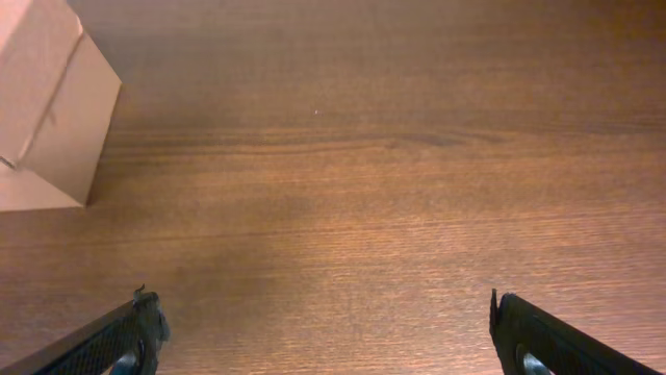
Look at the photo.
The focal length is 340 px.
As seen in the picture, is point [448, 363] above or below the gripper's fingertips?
Below
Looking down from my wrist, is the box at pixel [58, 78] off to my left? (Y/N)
Y
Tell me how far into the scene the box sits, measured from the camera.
Around 240 millimeters
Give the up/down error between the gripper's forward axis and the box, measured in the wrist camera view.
Up 42 millimeters
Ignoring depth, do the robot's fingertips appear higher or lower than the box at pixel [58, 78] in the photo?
Lower
